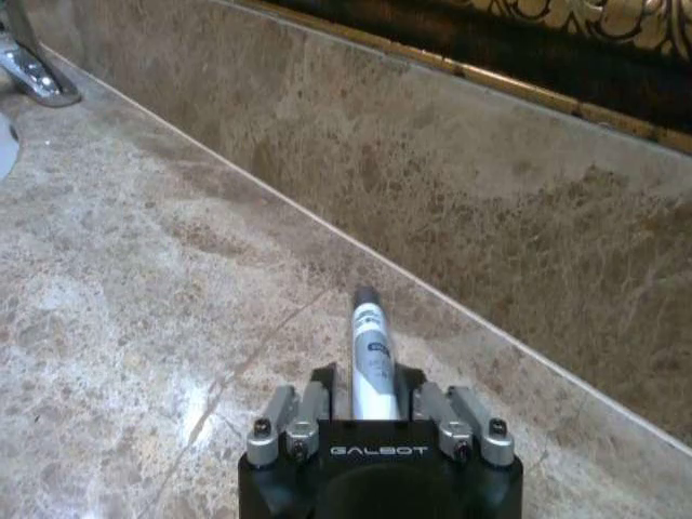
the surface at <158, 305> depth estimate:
25.4 cm
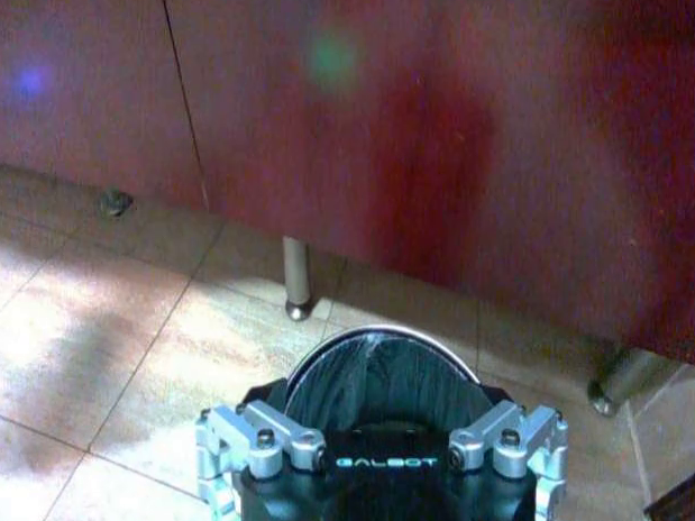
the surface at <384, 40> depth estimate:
40.4 cm
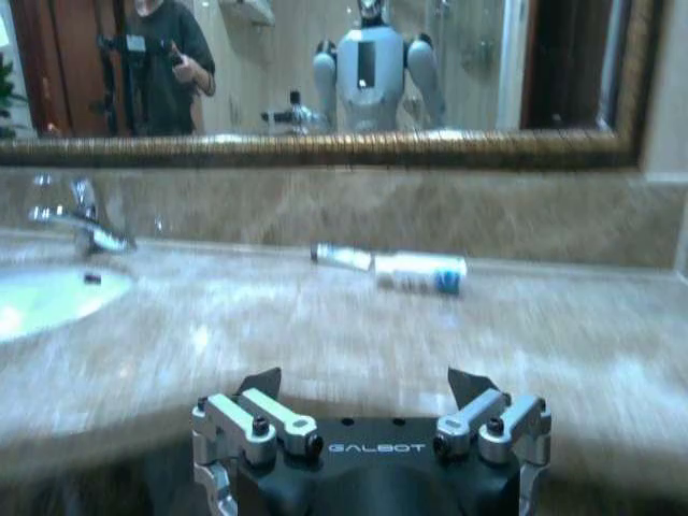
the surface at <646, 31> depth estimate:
53.0 cm
